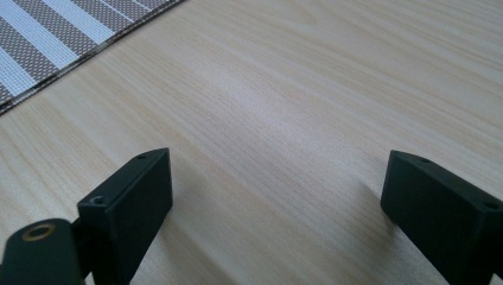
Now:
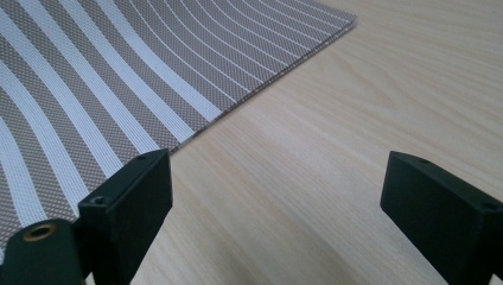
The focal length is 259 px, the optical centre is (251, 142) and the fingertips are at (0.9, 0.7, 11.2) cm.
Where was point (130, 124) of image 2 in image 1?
out of view
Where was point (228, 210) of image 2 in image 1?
[117, 140]
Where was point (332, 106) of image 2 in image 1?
[247, 24]
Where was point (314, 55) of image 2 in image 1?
out of view
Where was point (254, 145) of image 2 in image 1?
[154, 68]
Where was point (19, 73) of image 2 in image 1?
out of view
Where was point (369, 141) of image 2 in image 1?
[285, 57]
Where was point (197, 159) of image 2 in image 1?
[82, 88]
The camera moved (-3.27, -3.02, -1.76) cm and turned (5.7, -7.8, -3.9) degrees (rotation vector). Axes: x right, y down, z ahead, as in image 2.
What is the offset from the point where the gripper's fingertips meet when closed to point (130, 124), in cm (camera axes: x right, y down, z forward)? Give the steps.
Same point in image 1: out of view, so can't triangulate
Depth ≈ 17.8 cm
Right of the camera = (x - centre x) · depth / focal length = (130 - 251) · 17.8 / 259 = -8.3 cm
Down from the camera = (y - centre y) · depth / focal length = (124 - 142) · 17.8 / 259 = -1.2 cm
Offset = (right, down, depth) - fingertips = (-8.3, -1.2, 17.8) - (0.9, 0.7, 11.2) = (-9.2, -1.9, 6.6) cm
Is that point where the fingertips would close? no
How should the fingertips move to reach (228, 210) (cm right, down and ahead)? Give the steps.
Same point in image 1: (117, 140)
Lens distortion: small
Without the rotation = (117, 140) rotated by (-5.7, 7.8, 3.9) degrees = (158, 158)
Parallax in x = 158 - 228 = -70 px
Pixels from centre = 158 - 251 = -93 px
Depth = (focal length · move right - pixels from centre · move ahead) / parallax = (259 · (-3.27) - (-93) · (-1.76)) / (-70) = (-846.93 - 163.68) / (-70) = -1010.61 / (-70) = 14.4 cm
Right of the camera = (x - centre x) · depth / focal length = (228 - 251) · 14.4 / 259 = -1.3 cm
Down from the camera = (y - centre y) · depth / focal length = (210 - 142) · 14.4 / 259 = 3.8 cm
Offset = (right, down, depth) - fingertips = (-1.3, 3.8, 14.4) - (0.9, 0.7, 11.2) = (-2.2, 3.1, 3.2) cm
Is that point where the fingertips would close? no
